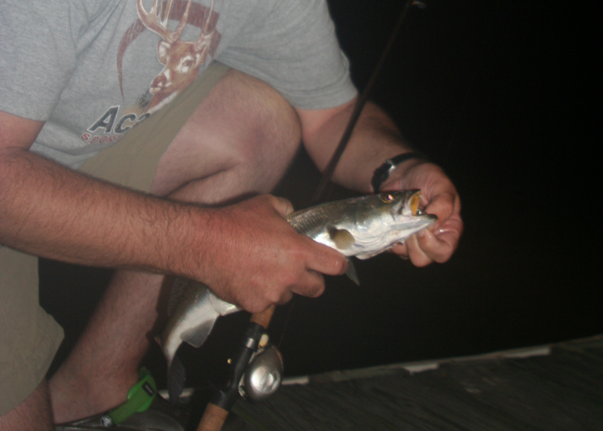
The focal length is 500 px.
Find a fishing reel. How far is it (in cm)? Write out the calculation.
Pixel: (262, 372)
Endpoints: (252, 400), (272, 344)
Apparent size = √((272 − 252)² + (400 − 344)²) = 59 px
Physical size ≈ 5.3 cm
Depth = focal length × physical size ÷ apparent size = 500 × 5.3 ÷ 59 = 44.9 cm
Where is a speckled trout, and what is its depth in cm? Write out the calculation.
Pixel: (316, 224)
Endpoints: (160, 341), (418, 192)
Apparent size = √((418 − 160)² + (341 − 192)²) = 298 px
Physical size ≈ 27.4 cm
Depth = focal length × physical size ÷ apparent size = 500 × 27.4 ÷ 298 = 46.0 cm
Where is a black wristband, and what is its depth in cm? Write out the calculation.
Pixel: (390, 167)
Endpoints: (371, 183), (417, 152)
Apparent size = √((417 − 371)² + (183 − 152)²) = 55 px
Physical size ≈ 6.3 cm
Depth = focal length × physical size ÷ apparent size = 500 × 6.3 ÷ 55 = 57.3 cm
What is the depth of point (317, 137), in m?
0.663
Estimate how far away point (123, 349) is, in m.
0.562
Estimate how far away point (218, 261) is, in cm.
41.9
